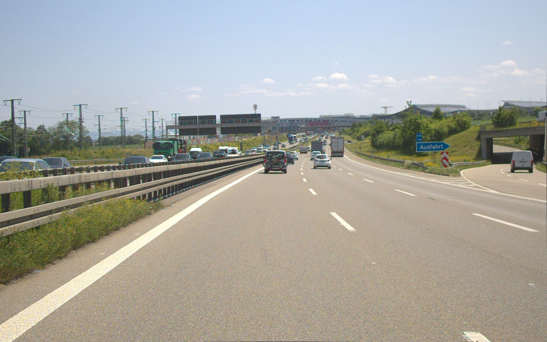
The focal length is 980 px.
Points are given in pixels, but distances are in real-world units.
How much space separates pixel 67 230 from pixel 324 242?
191 inches

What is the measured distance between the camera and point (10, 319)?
892cm

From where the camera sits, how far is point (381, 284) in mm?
11706

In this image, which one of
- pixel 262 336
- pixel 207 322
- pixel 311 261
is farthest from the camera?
pixel 311 261

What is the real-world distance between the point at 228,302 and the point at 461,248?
23.7 ft

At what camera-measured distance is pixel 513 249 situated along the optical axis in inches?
640

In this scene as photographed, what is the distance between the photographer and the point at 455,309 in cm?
987

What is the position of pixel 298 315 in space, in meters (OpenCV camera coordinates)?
(0.26, 1.41, 9.38)

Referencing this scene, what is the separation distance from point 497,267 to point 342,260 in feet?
7.29

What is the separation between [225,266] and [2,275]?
132 inches

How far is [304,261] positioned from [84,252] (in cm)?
346

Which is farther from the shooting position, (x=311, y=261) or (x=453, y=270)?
(x=311, y=261)

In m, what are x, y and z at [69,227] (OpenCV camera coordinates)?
(-3.08, 0.91, 14.92)

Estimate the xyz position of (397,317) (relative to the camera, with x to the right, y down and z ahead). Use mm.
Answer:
(1207, 1427, 9380)

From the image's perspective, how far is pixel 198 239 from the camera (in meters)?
17.5

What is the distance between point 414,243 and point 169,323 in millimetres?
8926

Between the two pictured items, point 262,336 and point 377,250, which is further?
point 377,250

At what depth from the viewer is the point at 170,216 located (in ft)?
78.0

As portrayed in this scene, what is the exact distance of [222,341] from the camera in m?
8.00

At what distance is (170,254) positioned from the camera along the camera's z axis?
48.8 feet

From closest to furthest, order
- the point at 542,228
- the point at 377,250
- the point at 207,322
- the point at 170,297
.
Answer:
1. the point at 207,322
2. the point at 170,297
3. the point at 377,250
4. the point at 542,228

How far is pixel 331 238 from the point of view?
59.1 ft

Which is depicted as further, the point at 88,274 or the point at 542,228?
the point at 542,228
